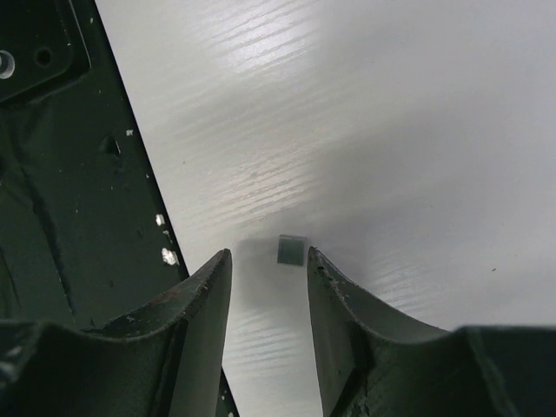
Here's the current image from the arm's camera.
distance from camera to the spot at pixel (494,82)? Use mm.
Close to 137 mm.
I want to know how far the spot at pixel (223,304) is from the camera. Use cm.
Maybe 11.6 cm.
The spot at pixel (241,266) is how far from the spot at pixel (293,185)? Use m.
About 0.045 m.
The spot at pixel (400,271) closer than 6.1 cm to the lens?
nope
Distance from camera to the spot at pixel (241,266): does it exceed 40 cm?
nope
